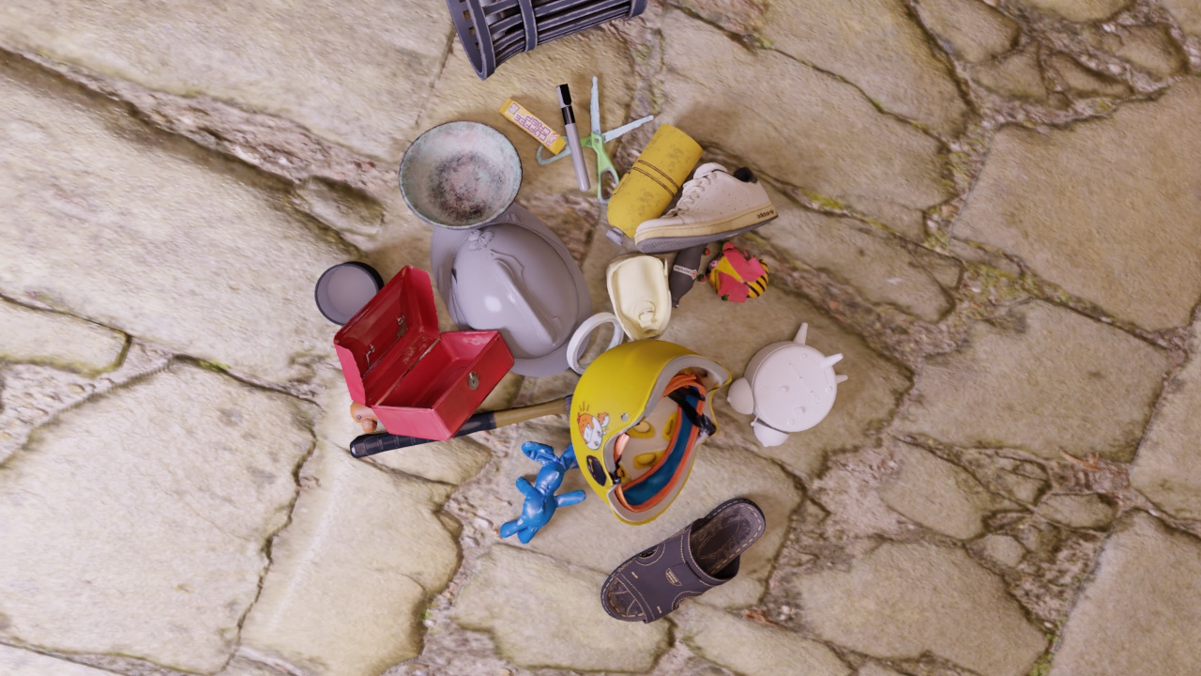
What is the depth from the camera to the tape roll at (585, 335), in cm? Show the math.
Edge pixels: (566, 360), (618, 319)
True span parallel to the image plane ~ 9.0 cm
Apparent span = sqrt((618 - 566)**2 + (360 - 319)**2) = 66 px
Focal length ~ 860 px
Depth = focal length * true span / apparent span = 860 * 9.0 / 66 = 117.3 cm
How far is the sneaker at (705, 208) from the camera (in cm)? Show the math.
Edge pixels: (634, 241), (769, 197)
True span parallel to the image plane ~ 18.7 cm
Apparent span = sqrt((769 - 634)**2 + (241 - 197)**2) = 142 px
Depth = focal length * true span / apparent span = 860 * 18.7 / 142 = 113.3 cm
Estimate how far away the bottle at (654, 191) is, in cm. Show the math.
Edge pixels: (687, 135), (612, 240)
True span parallel to the image plane ~ 17.5 cm
Apparent span = sqrt((687 - 612)**2 + (240 - 135)**2) = 129 px
Depth = focal length * true span / apparent span = 860 * 17.5 / 129 = 116.7 cm
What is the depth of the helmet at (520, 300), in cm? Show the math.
Edge pixels: (515, 202), (515, 373)
True span parallel to the image plane ~ 22.2 cm
Apparent span = 373 - 202 = 171 px
Depth = focal length * true span / apparent span = 860 * 22.2 / 171 = 111.6 cm
